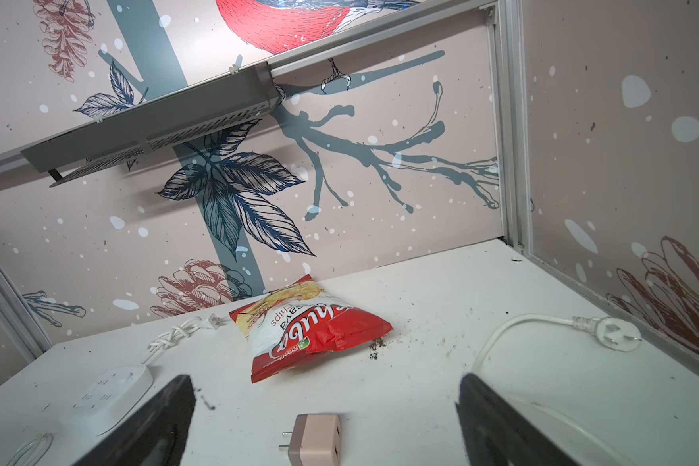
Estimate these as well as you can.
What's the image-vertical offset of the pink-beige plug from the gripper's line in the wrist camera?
Down: 19.7 centimetres

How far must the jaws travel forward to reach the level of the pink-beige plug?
Approx. 7.7 centimetres

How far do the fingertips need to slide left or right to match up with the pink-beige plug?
Left: 1.1 centimetres

